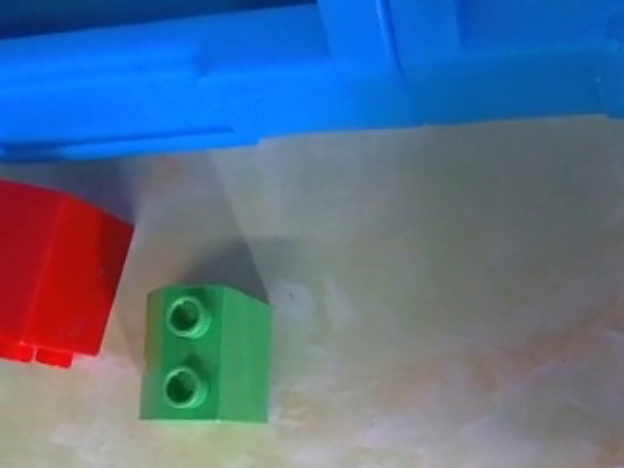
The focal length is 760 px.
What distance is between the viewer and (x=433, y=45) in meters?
0.141

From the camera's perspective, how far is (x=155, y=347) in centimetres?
17.6

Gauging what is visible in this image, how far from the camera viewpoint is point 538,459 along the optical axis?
17.0cm

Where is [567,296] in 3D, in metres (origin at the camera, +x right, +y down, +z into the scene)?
(0.062, 0.015, 0.178)

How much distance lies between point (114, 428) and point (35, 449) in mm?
25

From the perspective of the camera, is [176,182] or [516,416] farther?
[176,182]

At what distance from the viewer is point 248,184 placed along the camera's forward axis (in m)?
0.213

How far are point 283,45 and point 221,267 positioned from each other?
2.96 inches

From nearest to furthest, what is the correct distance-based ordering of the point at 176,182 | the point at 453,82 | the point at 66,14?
the point at 453,82 → the point at 176,182 → the point at 66,14

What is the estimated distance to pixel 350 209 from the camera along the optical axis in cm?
20.2

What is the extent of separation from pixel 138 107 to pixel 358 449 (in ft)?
0.316

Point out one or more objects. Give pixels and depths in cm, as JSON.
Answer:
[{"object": "small red plastic studded brick", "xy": [24, 269], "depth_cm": 19.1}, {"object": "green plastic studded brick", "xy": [205, 354], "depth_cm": 17.2}, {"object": "translucent blue three-compartment plastic tray", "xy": [163, 89], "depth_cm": 16.8}]

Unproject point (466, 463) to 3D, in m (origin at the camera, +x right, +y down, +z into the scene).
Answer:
(0.037, 0.055, 0.176)

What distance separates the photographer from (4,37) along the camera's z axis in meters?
0.248

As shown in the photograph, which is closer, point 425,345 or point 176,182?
point 425,345

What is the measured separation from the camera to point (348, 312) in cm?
19.5

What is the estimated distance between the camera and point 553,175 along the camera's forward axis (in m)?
0.187

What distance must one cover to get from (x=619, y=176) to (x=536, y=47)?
5.9 cm
